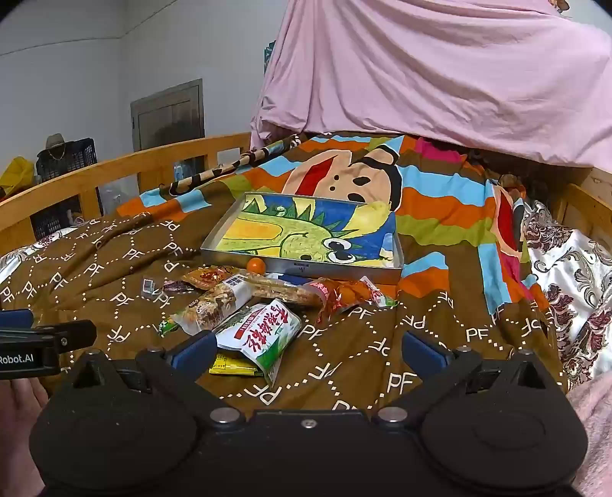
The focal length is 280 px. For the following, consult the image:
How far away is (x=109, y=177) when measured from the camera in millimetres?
567

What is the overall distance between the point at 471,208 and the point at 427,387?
0.68 metres

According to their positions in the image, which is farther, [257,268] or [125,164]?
[125,164]

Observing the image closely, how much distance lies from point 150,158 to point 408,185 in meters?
0.70

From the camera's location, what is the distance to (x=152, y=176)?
699 millimetres

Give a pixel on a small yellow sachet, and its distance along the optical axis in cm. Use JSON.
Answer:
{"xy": [231, 369], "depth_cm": 29.4}

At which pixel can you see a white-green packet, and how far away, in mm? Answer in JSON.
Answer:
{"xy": [264, 337], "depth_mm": 297}

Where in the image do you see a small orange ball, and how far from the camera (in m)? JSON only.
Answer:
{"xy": [255, 265], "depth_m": 0.461}

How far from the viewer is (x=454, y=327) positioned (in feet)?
1.13

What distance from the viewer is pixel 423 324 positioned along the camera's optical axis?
0.35 metres

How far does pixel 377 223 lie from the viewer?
2.065ft

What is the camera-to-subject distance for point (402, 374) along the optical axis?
27.4 centimetres

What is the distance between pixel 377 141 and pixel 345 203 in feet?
0.96

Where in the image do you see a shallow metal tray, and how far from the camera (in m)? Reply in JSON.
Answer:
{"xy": [306, 267], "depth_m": 0.475}

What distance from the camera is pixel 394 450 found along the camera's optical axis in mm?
45

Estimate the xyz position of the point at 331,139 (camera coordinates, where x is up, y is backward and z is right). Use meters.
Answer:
(0.407, -0.874, 0.072)

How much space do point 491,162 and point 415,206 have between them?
14.70 inches

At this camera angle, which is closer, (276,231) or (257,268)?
(257,268)

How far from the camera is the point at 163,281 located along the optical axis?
16.71 inches

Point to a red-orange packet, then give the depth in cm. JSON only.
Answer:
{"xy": [344, 296], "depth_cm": 39.7}

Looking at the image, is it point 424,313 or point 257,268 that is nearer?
point 424,313

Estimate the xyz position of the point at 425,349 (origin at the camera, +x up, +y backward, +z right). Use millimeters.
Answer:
(-35, -105, 47)
